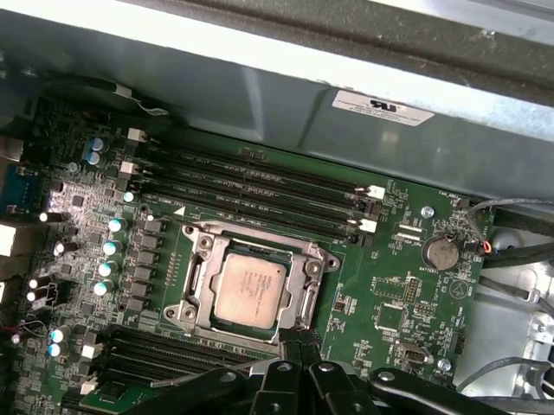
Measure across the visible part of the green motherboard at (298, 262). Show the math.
True span ≈ 29.0 cm
Edges: (34, 257), (480, 266)
Span in the image = sqrt((480 - 34)^2 + (266 - 257)^2) = 446 px
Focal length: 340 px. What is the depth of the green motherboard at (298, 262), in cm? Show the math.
Distance from the camera = focal length * true span / span in the image = 340 * 29.0 / 446 = 22.1 cm
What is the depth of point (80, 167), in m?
0.219
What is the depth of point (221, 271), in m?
0.213
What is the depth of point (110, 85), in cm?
17.0
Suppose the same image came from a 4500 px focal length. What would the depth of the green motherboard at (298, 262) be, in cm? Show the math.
Distance from the camera = focal length * true span / span in the image = 4500 * 29.0 / 446 = 292.6 cm
